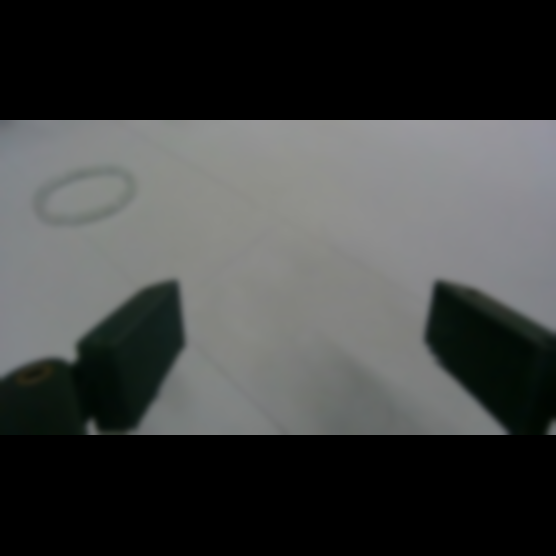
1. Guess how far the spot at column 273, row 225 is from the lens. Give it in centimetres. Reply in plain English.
The estimated depth of the spot at column 273, row 225 from the camera is 18.2 centimetres.
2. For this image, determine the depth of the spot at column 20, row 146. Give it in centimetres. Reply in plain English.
The depth of the spot at column 20, row 146 is 23.5 centimetres.
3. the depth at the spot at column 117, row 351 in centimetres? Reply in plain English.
From where the picture was taken, the spot at column 117, row 351 is about 5.9 centimetres away.
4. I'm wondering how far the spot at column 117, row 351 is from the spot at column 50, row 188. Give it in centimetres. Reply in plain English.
A straight line from the spot at column 50, row 188 to the spot at column 117, row 351 would be 20.9 centimetres long.
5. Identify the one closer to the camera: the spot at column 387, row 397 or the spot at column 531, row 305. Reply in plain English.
Between the spot at column 387, row 397 and the spot at column 531, row 305, the one closer to the camera is the spot at column 387, row 397.
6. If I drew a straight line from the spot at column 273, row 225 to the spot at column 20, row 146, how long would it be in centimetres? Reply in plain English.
As the crow flies, the spot at column 273, row 225 to the spot at column 20, row 146 is 22.9 centimetres.
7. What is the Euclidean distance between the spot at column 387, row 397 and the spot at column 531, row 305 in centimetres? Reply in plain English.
A string stretched from the spot at column 387, row 397 to the spot at column 531, row 305 would measure 9.9 centimetres.
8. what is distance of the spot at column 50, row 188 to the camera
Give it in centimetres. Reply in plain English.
Measured from the camera, the spot at column 50, row 188 is 20.3 centimetres away.
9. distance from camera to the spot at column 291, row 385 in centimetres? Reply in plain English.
From the lens, the spot at column 291, row 385 is about 12.4 centimetres away.
